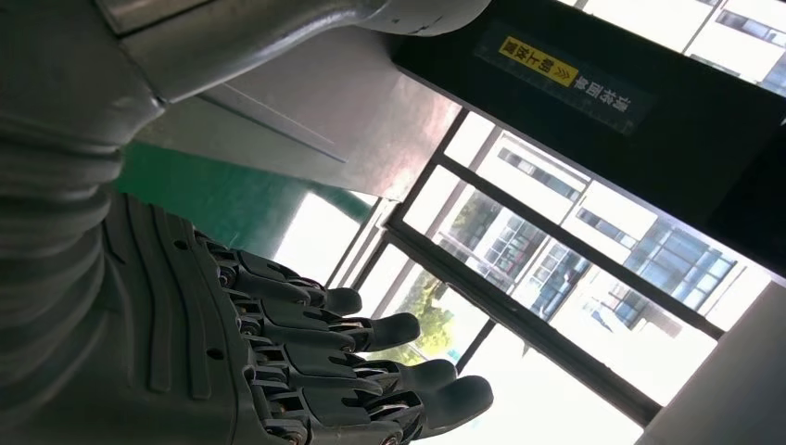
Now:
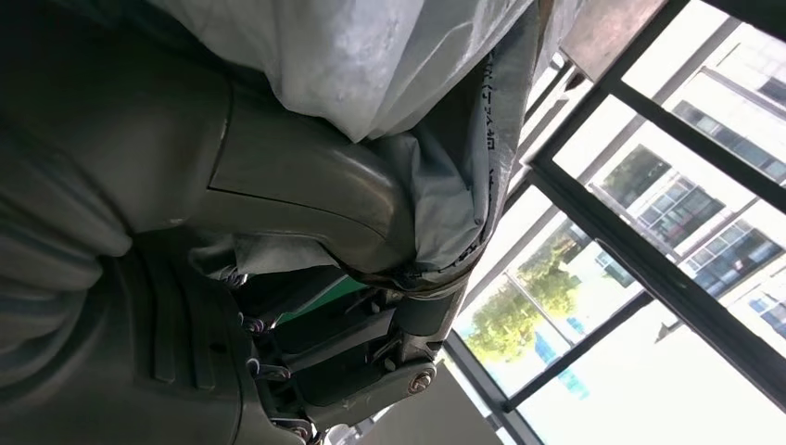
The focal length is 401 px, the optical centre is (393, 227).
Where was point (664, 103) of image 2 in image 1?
[477, 170]
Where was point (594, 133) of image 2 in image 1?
[436, 196]
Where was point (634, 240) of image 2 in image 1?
[478, 281]
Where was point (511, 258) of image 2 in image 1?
[384, 306]
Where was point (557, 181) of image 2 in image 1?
[409, 238]
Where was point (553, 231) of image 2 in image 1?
[418, 275]
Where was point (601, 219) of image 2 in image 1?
[449, 266]
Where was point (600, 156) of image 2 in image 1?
[442, 213]
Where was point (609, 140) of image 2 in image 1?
[447, 201]
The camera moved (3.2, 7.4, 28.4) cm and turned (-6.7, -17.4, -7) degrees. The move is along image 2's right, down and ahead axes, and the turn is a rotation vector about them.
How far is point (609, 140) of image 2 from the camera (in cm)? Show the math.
Match in image 1: (447, 201)
Lens distortion: small
With the camera's turn undone = (447, 201) rotated by (6.7, 17.4, 7) degrees = (589, 164)
Parallax in y = 164 - 140 = 24 px
Pixels from centre = 164 - 227 = -63 px
Depth = (focal length · move down - pixels from centre · move ahead) / parallax = (401 · 7.4 - (-63) · 28.4) / 24 = (2967.4 - (-1789.2)) / 24 = 4756.6 / 24 = 198.2 cm
